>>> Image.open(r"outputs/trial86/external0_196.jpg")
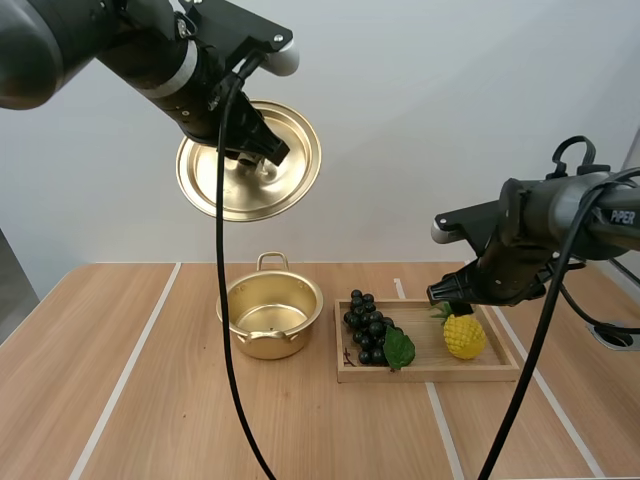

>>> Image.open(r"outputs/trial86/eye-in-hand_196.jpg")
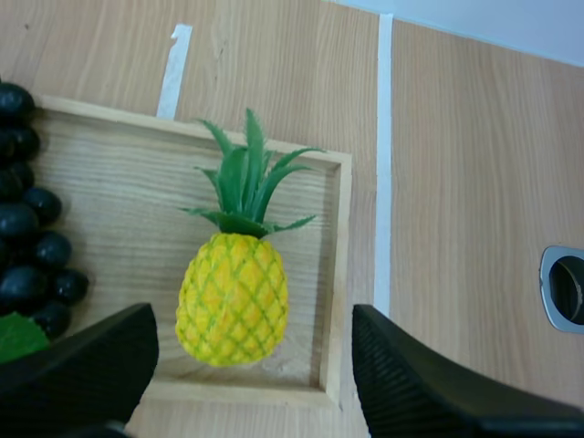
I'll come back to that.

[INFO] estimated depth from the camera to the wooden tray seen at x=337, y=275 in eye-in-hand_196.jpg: 22.3 cm.
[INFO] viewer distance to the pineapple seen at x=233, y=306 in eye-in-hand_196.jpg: 16.3 cm.
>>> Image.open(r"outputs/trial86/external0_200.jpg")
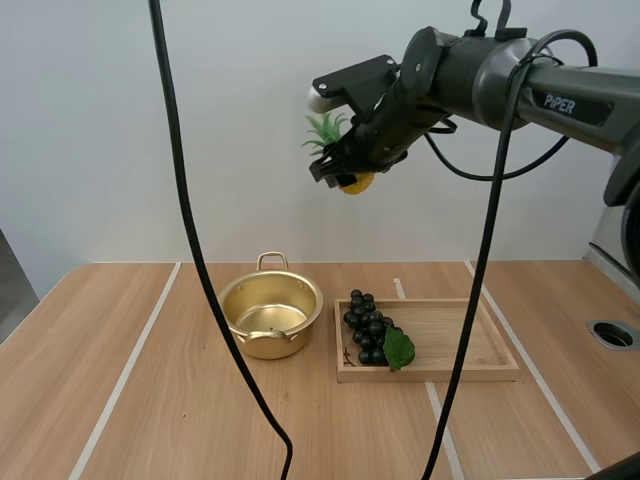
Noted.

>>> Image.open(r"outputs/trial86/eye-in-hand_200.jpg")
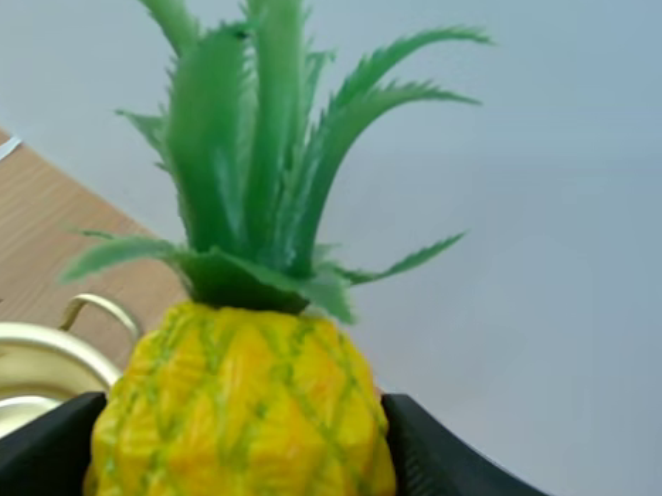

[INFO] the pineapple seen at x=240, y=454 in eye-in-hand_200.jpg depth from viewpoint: 8.3 cm.
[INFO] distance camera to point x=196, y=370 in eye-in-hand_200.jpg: 9.3 cm.
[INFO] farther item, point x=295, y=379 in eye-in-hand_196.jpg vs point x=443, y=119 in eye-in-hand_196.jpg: Point x=443, y=119 in eye-in-hand_196.jpg.
